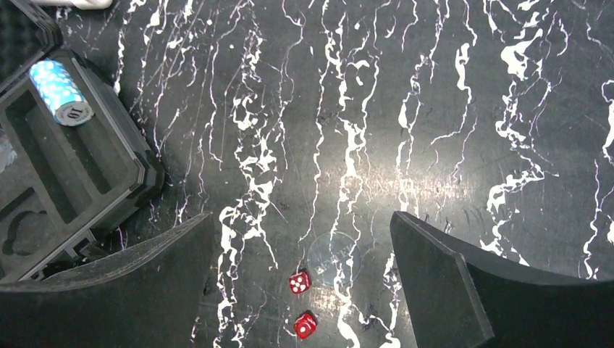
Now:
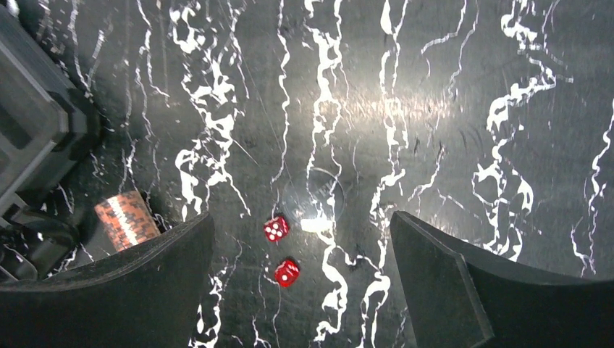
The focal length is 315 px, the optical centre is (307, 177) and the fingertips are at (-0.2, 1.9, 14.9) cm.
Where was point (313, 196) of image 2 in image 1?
[334, 256]
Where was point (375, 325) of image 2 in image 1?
out of view
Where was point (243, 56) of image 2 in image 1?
[286, 136]
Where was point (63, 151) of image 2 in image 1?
[133, 199]
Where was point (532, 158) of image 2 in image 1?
[528, 238]
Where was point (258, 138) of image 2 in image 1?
[291, 202]
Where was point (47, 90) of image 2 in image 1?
[133, 150]
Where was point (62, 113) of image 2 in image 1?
[141, 168]
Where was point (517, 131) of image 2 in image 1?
[513, 214]
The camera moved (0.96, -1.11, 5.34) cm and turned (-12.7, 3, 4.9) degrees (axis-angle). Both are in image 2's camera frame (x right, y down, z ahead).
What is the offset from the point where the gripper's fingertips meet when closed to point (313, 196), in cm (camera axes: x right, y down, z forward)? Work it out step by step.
In image 1: (334, 256)
Lens distortion: small
Without the rotation = (334, 256) rotated by (12.7, -3, -4.9) degrees = (320, 183)
Disparity in y = 183 − 196 = -13 px
Pixels from centre = 183 − 177 = 6 px
Depth = (focal length × move down − pixels from centre × move ahead) ÷ disparity = (315 × (-1.11) − 6 × 5.34) ÷ (-13) = (-349.65 − 32.04) ÷ (-13) = -381.69 ÷ (-13) = 29.4 cm
Right of the camera = (x − centre x) × depth ÷ focal length = (313 − 307) × 29.4 ÷ 315 = 0.6 cm
Down from the camera = (y − centre y) × depth ÷ focal length = (196 − 177) × 29.4 ÷ 315 = 1.8 cm
From the fingertips = (right, down, depth) − fingertips = (0.6, 1.8, 29.4) − (-0.2, 1.9, 14.9) = (0.8, -0.1, 14.5) cm
Would closing now pinch that exact spot? no
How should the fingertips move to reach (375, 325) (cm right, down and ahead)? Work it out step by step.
In image 1: out of view, so can't triangulate
Depth by eye ≈ 30.0 cm
Right of the camera ≈ 6.5 cm
Down from the camera ≈ 14.3 cm
From the fingertips = (right, down, depth) − fingertips = (6.5, 14.3, 30.0) − (-0.2, 1.9, 14.9) = (6.7, 12.4, 15.1) cm
Would closing now pinch that exact spot? no
